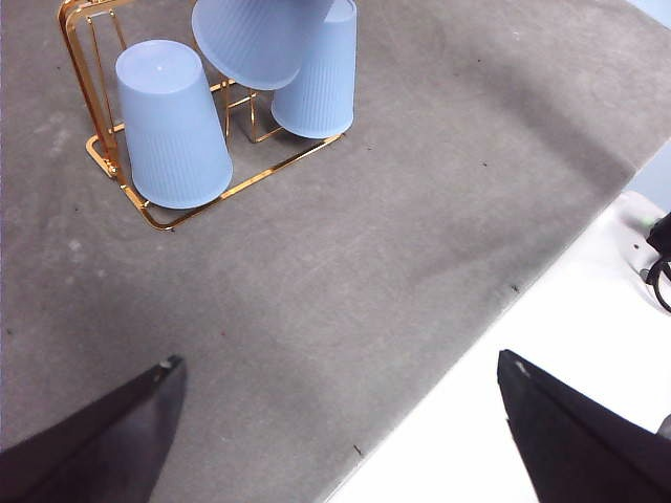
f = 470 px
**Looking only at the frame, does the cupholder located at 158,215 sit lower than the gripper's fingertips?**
No.

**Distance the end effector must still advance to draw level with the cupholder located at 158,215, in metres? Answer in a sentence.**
Only counting the approach direction, the cupholder located at 158,215 is forward of the fingertip plane by 0.316 metres.

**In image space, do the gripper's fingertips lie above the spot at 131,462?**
Yes.

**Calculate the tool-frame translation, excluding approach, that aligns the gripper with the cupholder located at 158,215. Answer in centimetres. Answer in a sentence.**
The sideways and vertical offset from the gripper's axis to the cupholder located at 158,215 is 17.0 centimetres to the left and 5.1 centimetres down.

